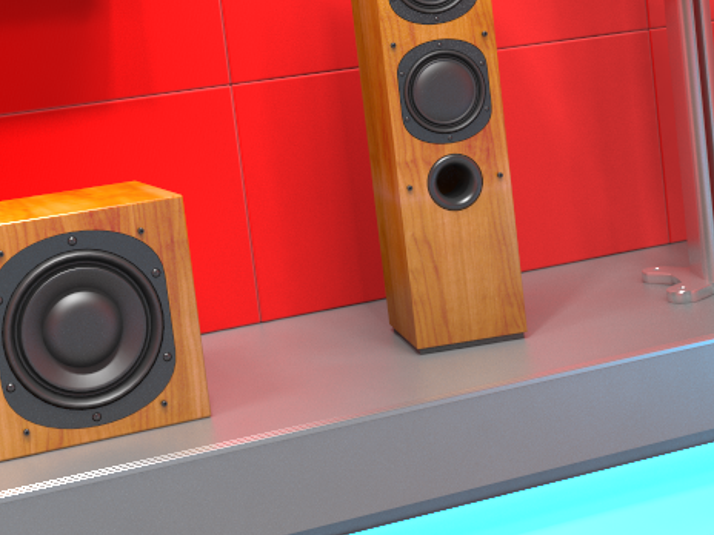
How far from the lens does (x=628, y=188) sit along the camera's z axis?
123 inches

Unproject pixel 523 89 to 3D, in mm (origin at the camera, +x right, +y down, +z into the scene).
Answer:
(370, -394, 3009)

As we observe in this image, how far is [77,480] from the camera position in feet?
6.39

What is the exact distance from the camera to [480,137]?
2.39 metres

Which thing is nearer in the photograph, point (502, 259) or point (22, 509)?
point (22, 509)

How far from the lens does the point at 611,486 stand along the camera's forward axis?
94.7 inches

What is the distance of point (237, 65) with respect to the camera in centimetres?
277

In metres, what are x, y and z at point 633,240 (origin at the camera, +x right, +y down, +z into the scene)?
(0.63, -0.06, 3.16)

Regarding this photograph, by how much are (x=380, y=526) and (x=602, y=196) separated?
1.10 metres

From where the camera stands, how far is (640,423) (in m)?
2.28

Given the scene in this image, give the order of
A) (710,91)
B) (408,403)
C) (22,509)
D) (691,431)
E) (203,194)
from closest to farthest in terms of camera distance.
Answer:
(22,509) < (408,403) < (691,431) < (710,91) < (203,194)

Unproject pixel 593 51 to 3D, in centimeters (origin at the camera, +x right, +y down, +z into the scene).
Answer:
(53, -49, 306)

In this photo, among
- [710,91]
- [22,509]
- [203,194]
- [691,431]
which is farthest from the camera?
[203,194]

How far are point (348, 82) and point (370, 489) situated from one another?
1040 mm

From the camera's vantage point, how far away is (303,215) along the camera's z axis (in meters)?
2.86

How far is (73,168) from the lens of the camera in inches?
105

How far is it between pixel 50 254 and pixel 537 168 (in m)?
1.32

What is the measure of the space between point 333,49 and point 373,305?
546mm

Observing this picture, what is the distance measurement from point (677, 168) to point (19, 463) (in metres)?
1.75

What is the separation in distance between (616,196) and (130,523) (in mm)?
1557

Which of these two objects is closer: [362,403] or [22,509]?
[22,509]

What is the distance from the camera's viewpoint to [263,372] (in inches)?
96.1

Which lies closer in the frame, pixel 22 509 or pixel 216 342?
pixel 22 509
